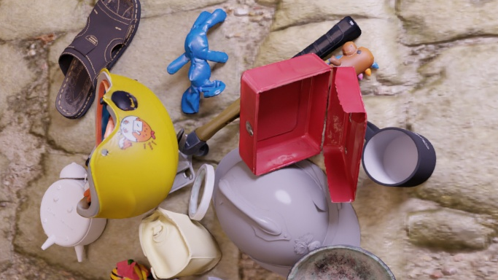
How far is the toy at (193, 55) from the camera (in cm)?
109.5
